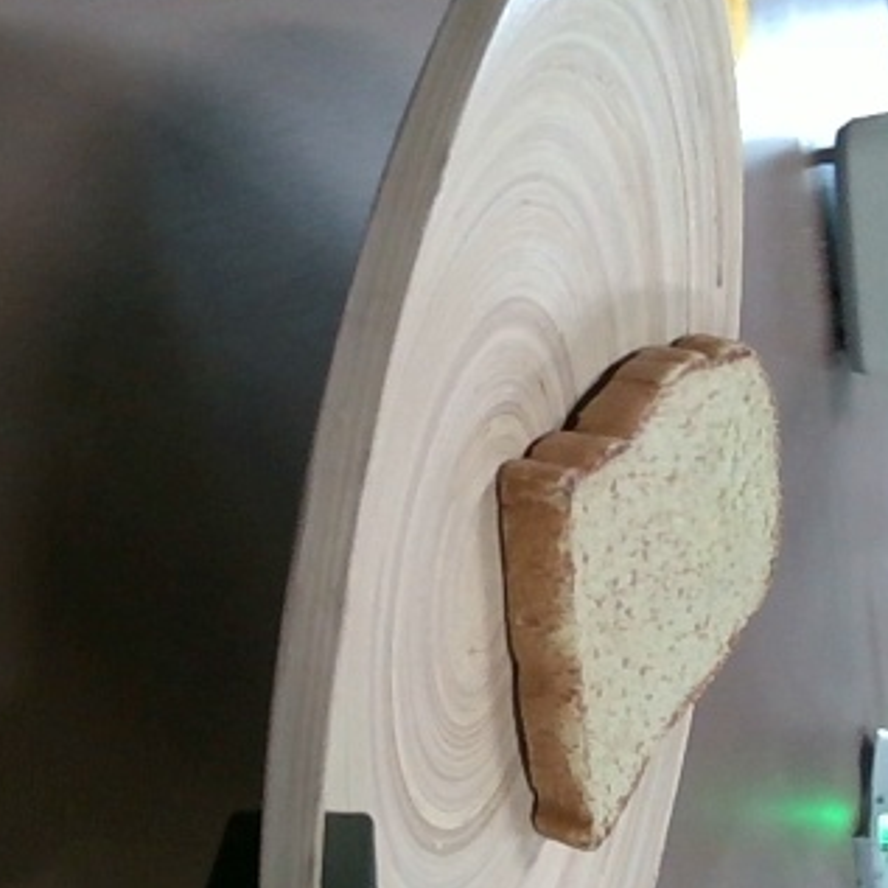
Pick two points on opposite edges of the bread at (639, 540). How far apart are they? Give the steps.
Real span ≈ 10.9 cm
Endpoints: (632, 354), (649, 760)
Apparent span = √((649 − 632)² + (760 − 354)²) = 406 px
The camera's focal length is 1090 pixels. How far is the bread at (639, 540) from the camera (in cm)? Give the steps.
Distance = focal length × real span / apparent span = 1090 × 10.9 / 406 = 29.3 cm
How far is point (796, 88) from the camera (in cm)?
93.6
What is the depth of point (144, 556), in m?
0.242
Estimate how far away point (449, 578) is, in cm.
22.5
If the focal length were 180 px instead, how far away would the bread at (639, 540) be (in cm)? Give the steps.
Distance = focal length × real span / apparent span = 180 × 10.9 / 406 = 4.8 cm
